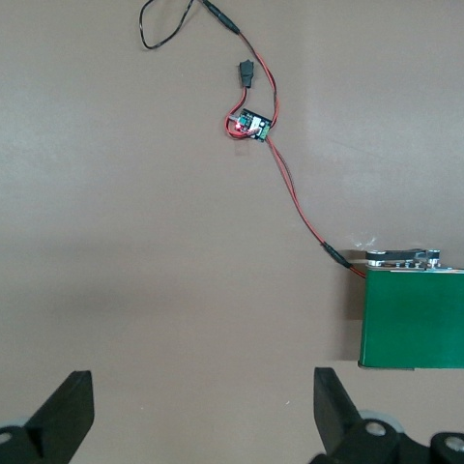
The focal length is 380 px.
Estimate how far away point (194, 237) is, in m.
0.60
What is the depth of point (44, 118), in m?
0.58
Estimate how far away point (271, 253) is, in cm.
60.9
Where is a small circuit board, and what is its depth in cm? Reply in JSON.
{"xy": [250, 123], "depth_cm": 57.2}
